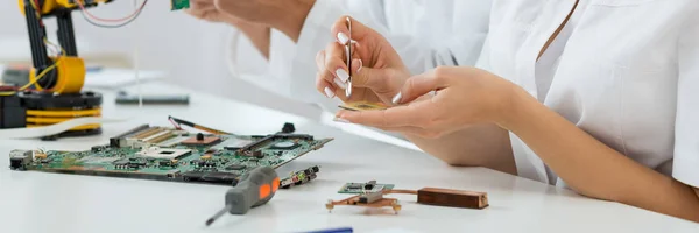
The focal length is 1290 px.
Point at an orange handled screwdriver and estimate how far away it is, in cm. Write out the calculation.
Pixel: (249, 192)
Edge pixels: (206, 225), (276, 174)
Size in the image = √((276 - 206)² + (225 - 174)²) = 87 px
Physical size ≈ 7.3 cm
Distance = focal length · physical size / size in the image = 1290 · 7.3 / 87 = 108.2 cm
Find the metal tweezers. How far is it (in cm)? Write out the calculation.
Pixel: (348, 58)
Edge pixels: (348, 18), (348, 96)
Size in the image = 96 - 18 = 78 px
Physical size ≈ 7.8 cm
Distance = focal length · physical size / size in the image = 1290 · 7.8 / 78 = 129.0 cm
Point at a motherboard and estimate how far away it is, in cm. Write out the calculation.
Pixel: (173, 155)
Edge pixels: (12, 162), (331, 139)
Size in the image = √((331 - 12)² + (162 - 139)²) = 320 px
Physical size ≈ 31.3 cm
Distance = focal length · physical size / size in the image = 1290 · 31.3 / 320 = 126.2 cm
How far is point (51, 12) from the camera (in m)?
1.484
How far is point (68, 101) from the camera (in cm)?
147.1
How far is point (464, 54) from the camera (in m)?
1.610
